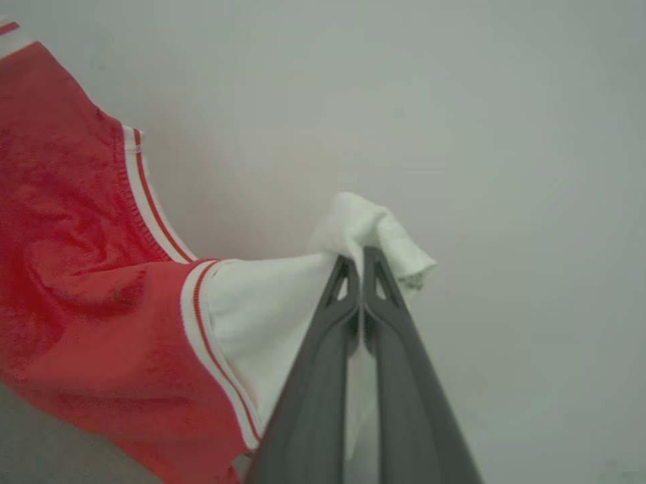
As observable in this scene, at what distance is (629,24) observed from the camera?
18.8cm

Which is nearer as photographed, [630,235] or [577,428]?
[630,235]

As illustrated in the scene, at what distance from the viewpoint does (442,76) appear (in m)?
0.239

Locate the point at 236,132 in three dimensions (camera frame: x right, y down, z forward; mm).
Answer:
(-81, -103, 316)

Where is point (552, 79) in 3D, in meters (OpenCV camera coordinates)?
(0.167, -0.119, 0.217)

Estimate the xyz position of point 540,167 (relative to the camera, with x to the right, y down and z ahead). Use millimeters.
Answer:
(174, -60, 243)

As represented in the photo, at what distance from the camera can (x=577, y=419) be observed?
1.095 feet

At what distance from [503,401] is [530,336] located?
9.7 centimetres

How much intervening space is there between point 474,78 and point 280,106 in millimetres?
162

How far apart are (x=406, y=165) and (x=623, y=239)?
0.195 metres

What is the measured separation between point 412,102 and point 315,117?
8.4 centimetres

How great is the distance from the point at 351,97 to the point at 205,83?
137 millimetres

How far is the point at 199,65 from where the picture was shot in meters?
0.297

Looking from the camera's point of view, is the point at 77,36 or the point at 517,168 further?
the point at 77,36

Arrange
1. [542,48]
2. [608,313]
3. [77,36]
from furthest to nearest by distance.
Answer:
1. [77,36]
2. [608,313]
3. [542,48]

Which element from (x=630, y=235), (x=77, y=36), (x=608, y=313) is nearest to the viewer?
(x=630, y=235)

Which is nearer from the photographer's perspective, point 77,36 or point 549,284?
point 549,284

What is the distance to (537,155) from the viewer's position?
9.48 inches

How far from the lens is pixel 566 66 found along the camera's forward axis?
210 millimetres

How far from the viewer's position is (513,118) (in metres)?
0.235

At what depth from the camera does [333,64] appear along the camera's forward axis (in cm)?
26.0

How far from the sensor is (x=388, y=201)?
295 mm

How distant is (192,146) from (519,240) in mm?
326
